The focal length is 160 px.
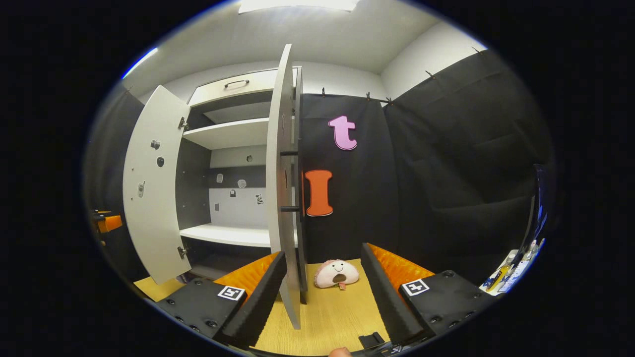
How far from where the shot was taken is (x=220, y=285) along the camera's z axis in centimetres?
6.4

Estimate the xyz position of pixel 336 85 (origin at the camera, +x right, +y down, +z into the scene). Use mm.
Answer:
(206, -1272, 1486)

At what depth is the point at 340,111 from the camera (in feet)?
3.433

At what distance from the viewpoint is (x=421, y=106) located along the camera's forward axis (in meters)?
0.782

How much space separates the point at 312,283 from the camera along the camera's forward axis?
600mm

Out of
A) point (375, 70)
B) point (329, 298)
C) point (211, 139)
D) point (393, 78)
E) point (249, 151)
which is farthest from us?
point (375, 70)

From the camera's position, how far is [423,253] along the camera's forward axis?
0.704 meters

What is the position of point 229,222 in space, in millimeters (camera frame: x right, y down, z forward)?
(-457, 239, 697)

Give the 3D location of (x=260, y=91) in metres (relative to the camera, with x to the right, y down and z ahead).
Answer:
(-0.230, -0.405, 0.496)

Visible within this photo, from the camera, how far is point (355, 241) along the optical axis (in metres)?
0.912

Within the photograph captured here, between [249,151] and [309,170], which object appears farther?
[309,170]

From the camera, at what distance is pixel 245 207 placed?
713 mm

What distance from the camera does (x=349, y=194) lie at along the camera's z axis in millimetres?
947

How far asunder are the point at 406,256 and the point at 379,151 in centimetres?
84.0

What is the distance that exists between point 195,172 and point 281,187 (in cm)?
61.8

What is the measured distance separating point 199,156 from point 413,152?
49.63 inches

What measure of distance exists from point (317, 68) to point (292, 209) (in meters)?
2.107

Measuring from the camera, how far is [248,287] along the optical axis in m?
0.074

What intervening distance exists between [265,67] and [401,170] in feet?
5.981

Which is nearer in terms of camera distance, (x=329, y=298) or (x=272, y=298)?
(x=272, y=298)

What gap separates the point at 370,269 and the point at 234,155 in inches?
32.69

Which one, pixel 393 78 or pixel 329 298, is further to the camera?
pixel 393 78

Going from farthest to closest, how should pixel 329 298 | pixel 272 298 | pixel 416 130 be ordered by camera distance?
pixel 416 130 > pixel 329 298 > pixel 272 298
